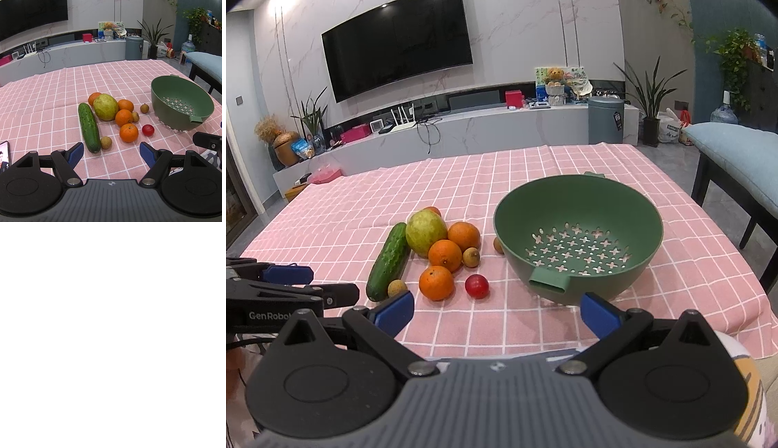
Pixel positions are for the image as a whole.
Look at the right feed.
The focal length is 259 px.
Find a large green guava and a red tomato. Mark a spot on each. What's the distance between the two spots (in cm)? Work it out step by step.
Large green guava: pixel (426, 232), depth: about 31.9 cm
Red tomato: pixel (477, 285), depth: about 26.8 cm
Offset across the image: about 8.8 cm
Depth offset = 31.9 - 26.8 = 5.1 cm
Straight-line distance = sqrt(offset across the image^2 + depth offset^2) = sqrt(8.8^2 + 5.1^2) = 10.2 cm
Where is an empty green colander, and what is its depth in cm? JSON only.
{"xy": [578, 241], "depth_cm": 31.8}
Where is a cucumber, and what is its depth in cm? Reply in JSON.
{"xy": [388, 262], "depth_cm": 31.3}
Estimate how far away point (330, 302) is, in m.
0.145
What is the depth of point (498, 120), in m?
1.651
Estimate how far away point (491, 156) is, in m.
0.667
